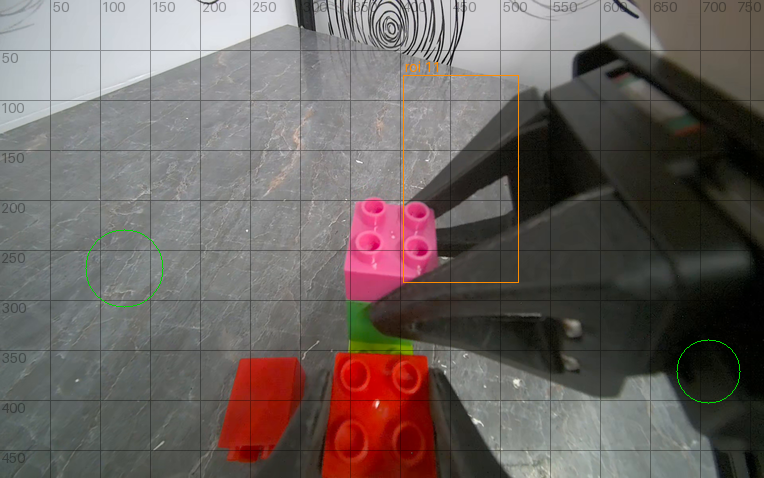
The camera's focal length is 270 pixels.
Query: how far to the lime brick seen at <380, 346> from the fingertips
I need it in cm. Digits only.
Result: 2.3
